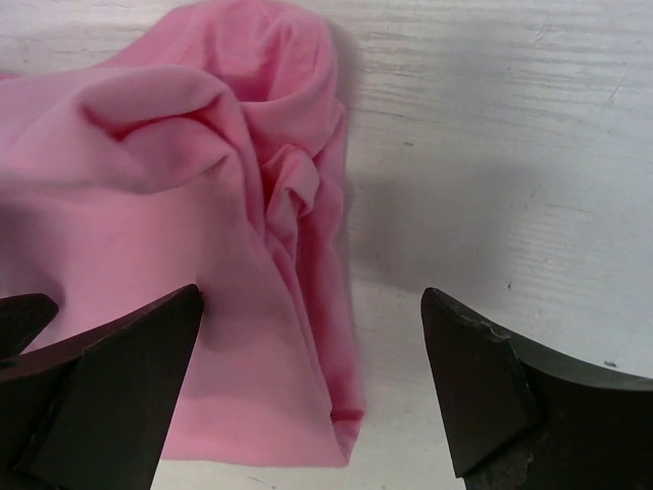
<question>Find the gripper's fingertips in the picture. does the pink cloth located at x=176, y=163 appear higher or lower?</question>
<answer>Higher</answer>
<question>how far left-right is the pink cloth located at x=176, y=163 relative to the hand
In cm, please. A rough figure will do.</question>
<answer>Left: 4 centimetres</answer>
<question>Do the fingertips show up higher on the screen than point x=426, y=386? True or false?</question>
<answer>True</answer>
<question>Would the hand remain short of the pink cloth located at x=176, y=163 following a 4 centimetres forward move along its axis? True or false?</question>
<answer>False</answer>
